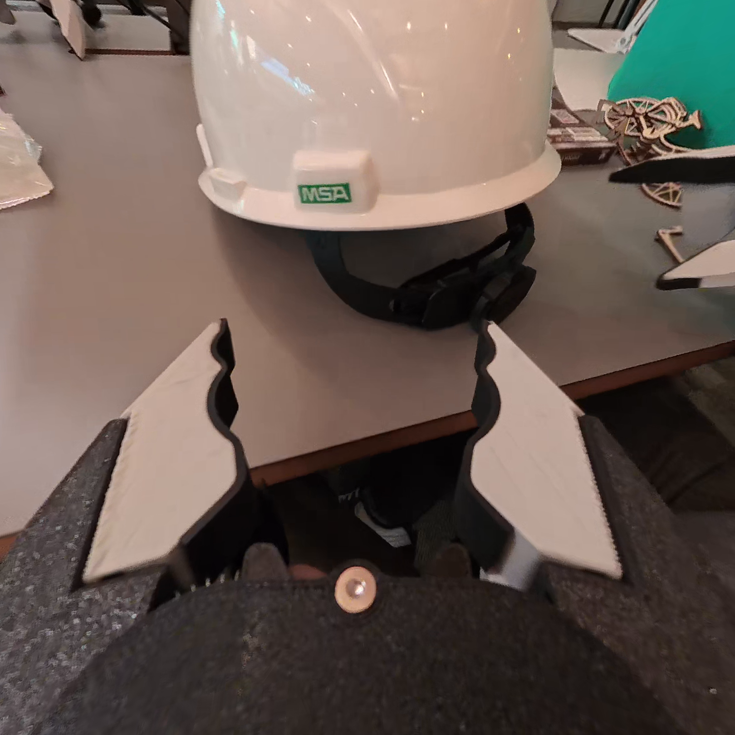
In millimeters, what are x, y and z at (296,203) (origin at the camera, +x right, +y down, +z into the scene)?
(-34, -80, 173)

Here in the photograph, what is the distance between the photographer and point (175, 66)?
1.436ft

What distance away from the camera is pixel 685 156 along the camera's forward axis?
22.5cm

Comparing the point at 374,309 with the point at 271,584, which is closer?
the point at 271,584

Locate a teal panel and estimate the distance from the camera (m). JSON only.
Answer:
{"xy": [722, 35], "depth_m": 0.368}

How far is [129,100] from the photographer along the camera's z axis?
37.6 cm

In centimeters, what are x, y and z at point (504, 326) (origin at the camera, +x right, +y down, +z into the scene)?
(9.2, -2.8, 24.5)

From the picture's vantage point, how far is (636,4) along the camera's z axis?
102.52 inches

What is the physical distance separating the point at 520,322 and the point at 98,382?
255mm

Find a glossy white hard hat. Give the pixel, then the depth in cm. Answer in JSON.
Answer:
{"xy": [373, 73], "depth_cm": 14.6}

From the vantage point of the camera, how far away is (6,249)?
237 mm

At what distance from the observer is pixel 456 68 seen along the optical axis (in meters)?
0.15

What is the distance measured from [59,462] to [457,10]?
0.848ft

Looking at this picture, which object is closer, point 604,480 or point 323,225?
point 604,480

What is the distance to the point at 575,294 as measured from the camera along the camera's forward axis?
0.887 ft

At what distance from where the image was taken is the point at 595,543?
6.3cm

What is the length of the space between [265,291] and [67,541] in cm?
19.7

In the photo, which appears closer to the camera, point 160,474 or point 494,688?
point 494,688

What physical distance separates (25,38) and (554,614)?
75.6 centimetres
